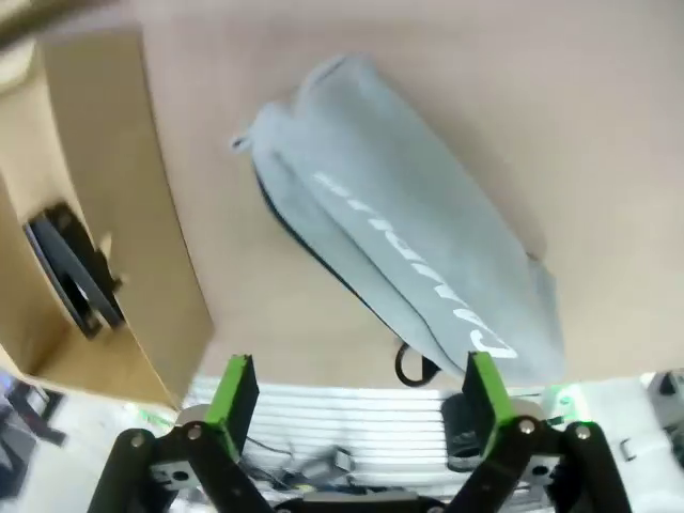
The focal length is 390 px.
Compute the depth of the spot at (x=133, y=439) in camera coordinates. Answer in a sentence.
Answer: From the viewpoint of this photo, the spot at (x=133, y=439) is 9.3 centimetres away.
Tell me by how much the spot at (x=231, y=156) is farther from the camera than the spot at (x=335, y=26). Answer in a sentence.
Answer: Along the depth axis, the spot at (x=231, y=156) lies beyond the spot at (x=335, y=26) by 4.6 centimetres.
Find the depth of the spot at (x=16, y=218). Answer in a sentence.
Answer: Looking through the camera, the spot at (x=16, y=218) is about 25.6 centimetres away.
